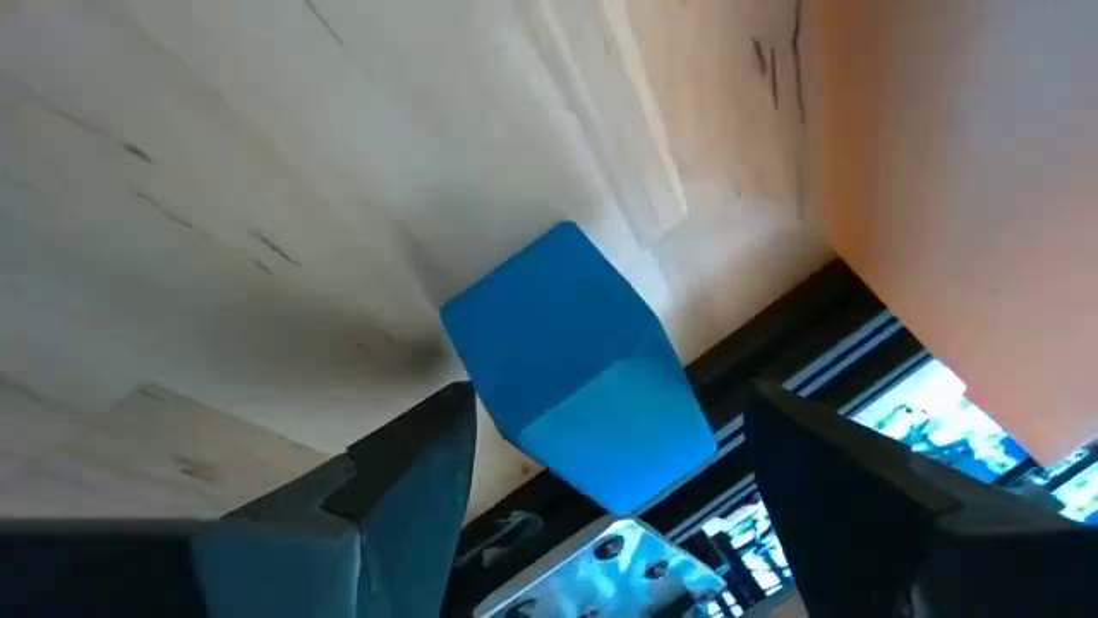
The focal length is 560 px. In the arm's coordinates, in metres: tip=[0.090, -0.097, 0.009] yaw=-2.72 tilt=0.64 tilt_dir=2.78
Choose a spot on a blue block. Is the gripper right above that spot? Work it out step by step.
Blue block: at (582, 368)
Spot straight below the gripper: (608, 406)
Offset right in the image ≈ -0.010 m
Offset up in the image ≈ 0.024 m
Image right, in the arm's axes = (cos(yaw), sin(yaw)) = (cos(-2.72), sin(-2.72)) = (-0.912, -0.409)
Image up, in the arm's axes = (-sin(yaw), cos(yaw)) = (0.409, -0.912)
Move = offset right · image right + offset up · image up = -0.010 · (-0.912, -0.409) + 0.024 · (0.409, -0.912) = (0.019, -0.018) m
New position = tip + move = (0.090, -0.097) + (0.019, -0.018) = (0.109, -0.115) m
Distance to move = √(0.019² + (-0.018)²) = 0.026 m
Lined up (within 0.02 m)? 0.026 ≥ 0.02, so no
